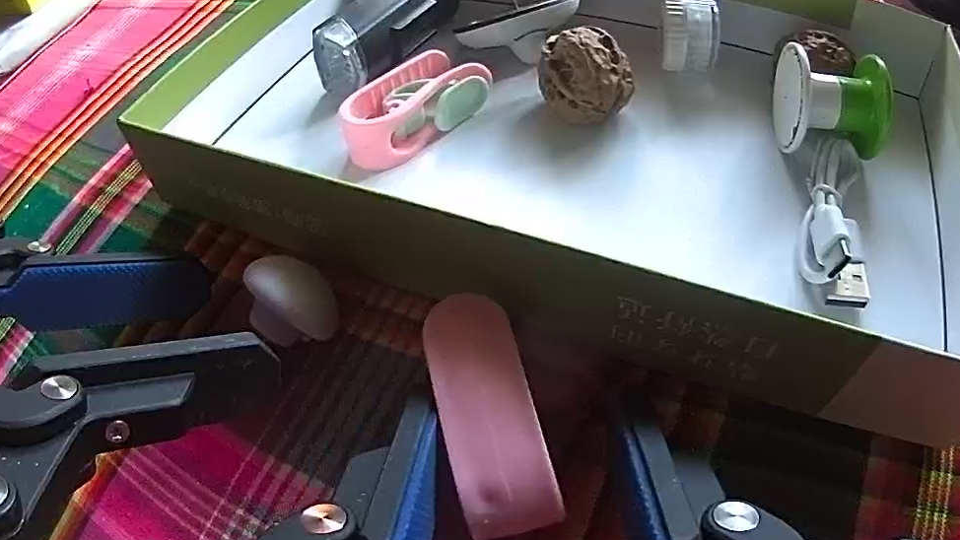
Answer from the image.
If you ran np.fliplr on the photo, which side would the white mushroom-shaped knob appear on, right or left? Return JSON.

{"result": "right"}

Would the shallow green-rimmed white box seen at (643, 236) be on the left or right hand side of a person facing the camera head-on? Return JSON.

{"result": "left"}

